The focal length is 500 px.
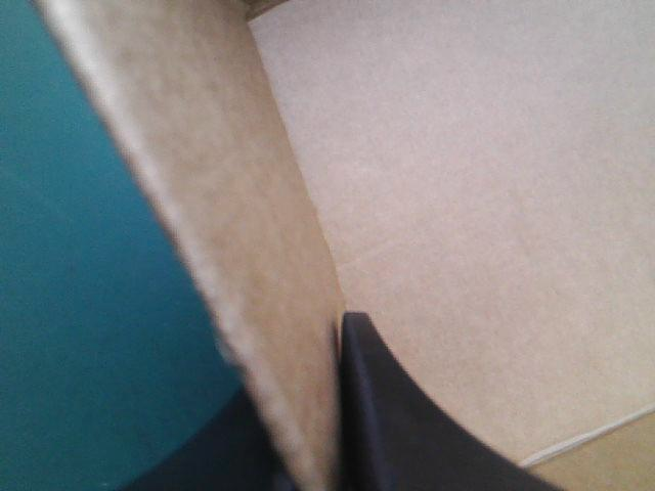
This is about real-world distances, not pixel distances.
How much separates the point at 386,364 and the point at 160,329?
158 millimetres

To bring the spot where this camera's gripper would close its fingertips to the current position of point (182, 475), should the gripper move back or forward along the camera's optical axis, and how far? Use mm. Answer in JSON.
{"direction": "back", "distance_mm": 59}

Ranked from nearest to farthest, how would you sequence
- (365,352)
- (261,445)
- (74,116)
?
(261,445), (365,352), (74,116)

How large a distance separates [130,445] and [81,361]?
4.3 cm

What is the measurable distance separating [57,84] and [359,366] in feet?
0.647

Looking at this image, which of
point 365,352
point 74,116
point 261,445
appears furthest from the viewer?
point 74,116

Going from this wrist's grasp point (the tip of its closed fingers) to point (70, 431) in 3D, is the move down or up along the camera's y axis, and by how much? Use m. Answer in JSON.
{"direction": "down", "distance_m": 0.062}

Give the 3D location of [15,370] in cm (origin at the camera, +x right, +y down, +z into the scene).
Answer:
(-13.5, 6.7, 22.5)

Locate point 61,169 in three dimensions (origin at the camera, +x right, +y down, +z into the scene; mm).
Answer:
(-114, -22, 222)

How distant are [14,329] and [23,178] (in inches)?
2.63

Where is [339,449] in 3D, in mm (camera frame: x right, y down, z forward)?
(3, 41, 92)

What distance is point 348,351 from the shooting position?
9.8cm

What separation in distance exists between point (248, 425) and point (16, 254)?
194mm

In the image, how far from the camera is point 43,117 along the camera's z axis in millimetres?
221

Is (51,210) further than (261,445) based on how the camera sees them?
Yes

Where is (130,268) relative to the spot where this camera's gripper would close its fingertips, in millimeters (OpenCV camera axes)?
(-86, -10, 103)

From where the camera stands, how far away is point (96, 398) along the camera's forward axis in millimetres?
226

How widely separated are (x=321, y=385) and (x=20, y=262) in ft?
0.601

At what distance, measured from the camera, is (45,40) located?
0.221 metres

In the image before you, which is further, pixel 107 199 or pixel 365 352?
pixel 107 199

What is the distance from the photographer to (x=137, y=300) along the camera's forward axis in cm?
22.4

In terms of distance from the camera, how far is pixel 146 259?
0.223m

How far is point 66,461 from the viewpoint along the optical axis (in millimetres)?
226

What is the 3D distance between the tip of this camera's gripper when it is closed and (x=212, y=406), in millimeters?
128

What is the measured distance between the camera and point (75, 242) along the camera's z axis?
0.223 m

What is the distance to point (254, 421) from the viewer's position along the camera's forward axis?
0.075m
